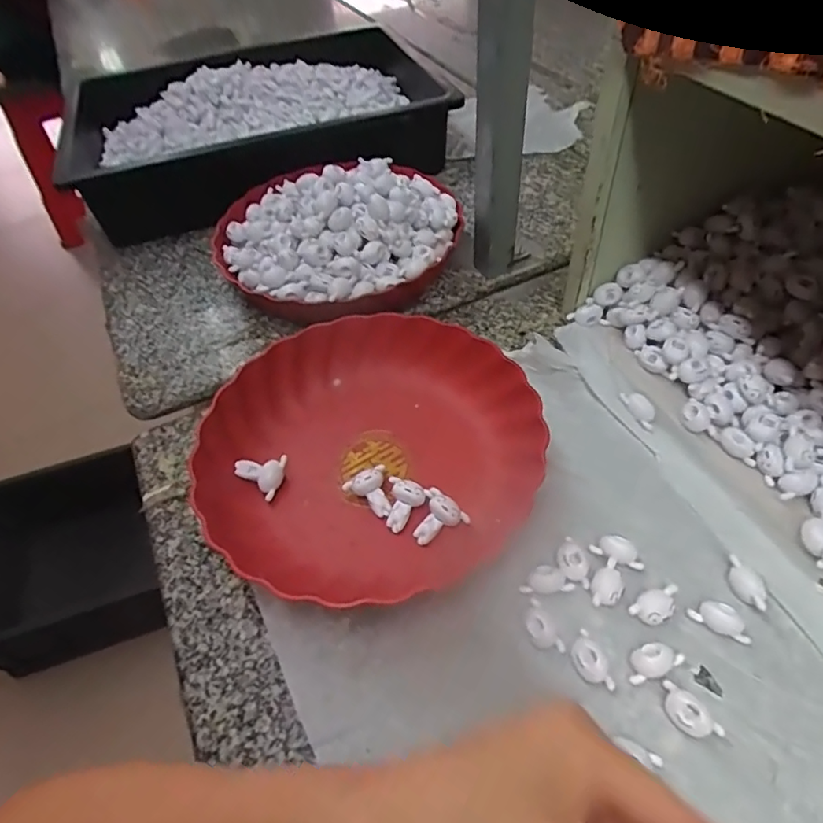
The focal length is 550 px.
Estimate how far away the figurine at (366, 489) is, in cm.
39.7
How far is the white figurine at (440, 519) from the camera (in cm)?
38.3
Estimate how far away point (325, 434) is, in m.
0.39
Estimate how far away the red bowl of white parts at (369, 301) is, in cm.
54.8
